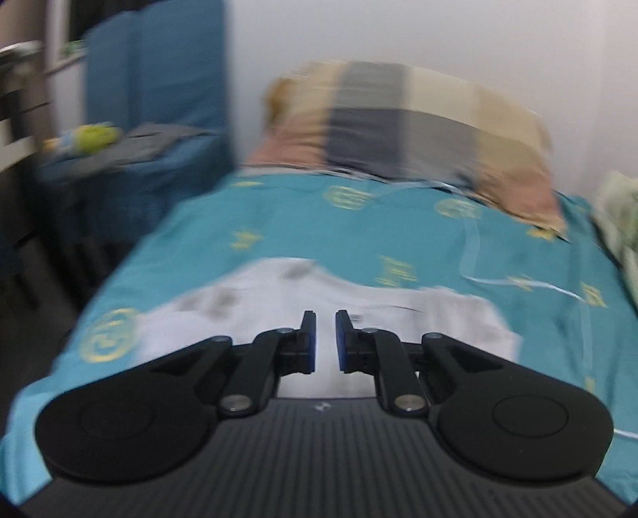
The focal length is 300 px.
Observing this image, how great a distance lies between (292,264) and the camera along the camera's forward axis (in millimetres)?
306

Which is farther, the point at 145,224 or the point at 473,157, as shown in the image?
the point at 145,224

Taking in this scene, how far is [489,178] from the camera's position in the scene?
54.5cm

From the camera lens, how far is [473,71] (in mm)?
709

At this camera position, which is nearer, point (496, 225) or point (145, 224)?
point (496, 225)

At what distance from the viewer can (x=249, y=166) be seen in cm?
60.0

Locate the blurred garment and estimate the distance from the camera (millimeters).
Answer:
(239,319), 249 millimeters

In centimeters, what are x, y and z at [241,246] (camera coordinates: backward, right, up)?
(-36.1, -10.3, 0.1)

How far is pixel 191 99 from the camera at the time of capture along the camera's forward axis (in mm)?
852

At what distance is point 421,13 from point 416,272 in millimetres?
815

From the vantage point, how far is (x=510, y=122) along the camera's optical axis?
0.593 metres

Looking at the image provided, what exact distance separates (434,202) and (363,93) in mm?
327

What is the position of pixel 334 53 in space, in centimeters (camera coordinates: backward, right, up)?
(-76.2, 3.4, 58.9)

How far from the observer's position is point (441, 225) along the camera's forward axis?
427 mm

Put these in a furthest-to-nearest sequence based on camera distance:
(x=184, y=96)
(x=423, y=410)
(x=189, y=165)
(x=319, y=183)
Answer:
1. (x=184, y=96)
2. (x=189, y=165)
3. (x=319, y=183)
4. (x=423, y=410)

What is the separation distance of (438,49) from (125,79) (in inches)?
41.84

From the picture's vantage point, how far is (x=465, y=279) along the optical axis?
331mm

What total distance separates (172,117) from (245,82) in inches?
11.33
